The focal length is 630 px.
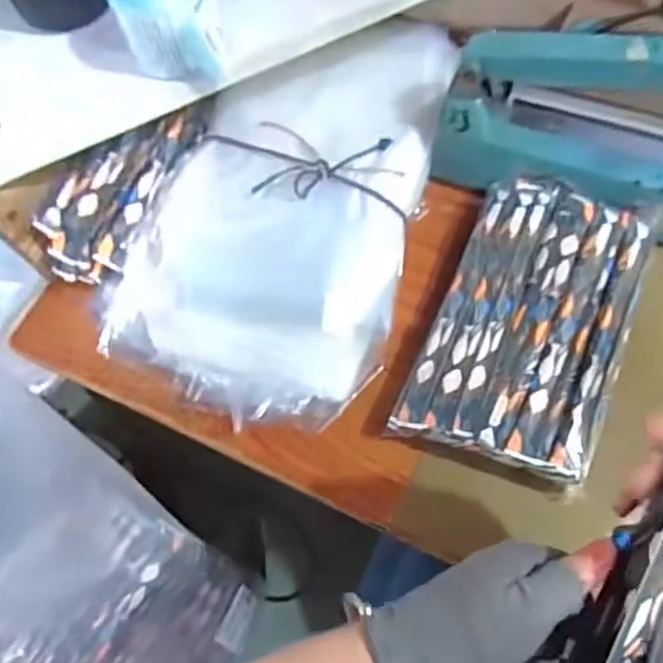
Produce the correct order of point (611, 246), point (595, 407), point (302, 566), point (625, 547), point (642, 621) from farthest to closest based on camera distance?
point (302, 566), point (611, 246), point (595, 407), point (625, 547), point (642, 621)

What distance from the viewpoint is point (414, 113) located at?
0.598m

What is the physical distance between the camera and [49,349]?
0.588m

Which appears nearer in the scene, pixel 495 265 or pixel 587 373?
pixel 587 373

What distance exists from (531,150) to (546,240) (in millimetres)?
81

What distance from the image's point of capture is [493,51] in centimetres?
52.6

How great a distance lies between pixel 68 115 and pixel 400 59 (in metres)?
0.293

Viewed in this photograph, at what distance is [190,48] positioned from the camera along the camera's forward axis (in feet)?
1.694

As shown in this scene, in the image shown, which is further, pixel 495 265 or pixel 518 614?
pixel 495 265

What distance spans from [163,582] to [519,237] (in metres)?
0.478

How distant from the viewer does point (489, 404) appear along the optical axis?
1.536 ft

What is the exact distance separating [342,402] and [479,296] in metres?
0.143

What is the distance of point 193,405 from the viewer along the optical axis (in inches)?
21.94

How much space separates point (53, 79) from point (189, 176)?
11.9 centimetres

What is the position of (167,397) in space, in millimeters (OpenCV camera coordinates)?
(-140, 61, 566)

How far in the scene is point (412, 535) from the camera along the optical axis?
0.476 metres

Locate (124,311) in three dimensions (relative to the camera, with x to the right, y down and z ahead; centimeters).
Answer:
(-17.8, -1.3, 59.0)

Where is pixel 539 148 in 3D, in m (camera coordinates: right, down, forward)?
(0.178, -0.153, 0.548)

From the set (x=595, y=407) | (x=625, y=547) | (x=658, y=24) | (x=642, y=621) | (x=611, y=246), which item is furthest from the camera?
(x=658, y=24)

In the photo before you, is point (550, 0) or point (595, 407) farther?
point (550, 0)

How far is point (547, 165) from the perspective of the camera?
55.5 centimetres

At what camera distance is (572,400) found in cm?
46.6

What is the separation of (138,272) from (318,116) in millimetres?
209
